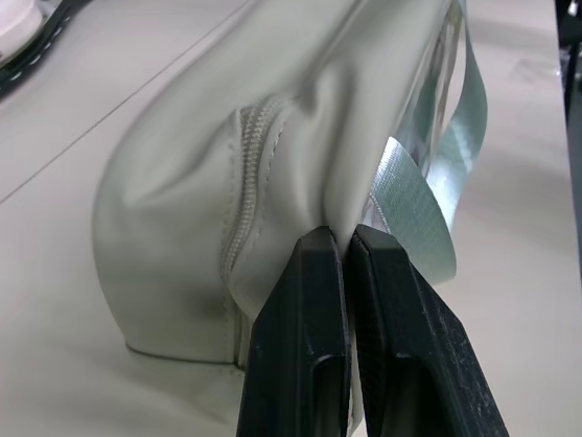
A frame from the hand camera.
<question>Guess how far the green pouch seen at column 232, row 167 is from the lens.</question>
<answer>I'd say 10.4 cm.</answer>
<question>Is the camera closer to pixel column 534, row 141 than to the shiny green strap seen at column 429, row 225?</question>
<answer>No</answer>
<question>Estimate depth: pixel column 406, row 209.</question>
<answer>The depth is 12.8 cm.</answer>
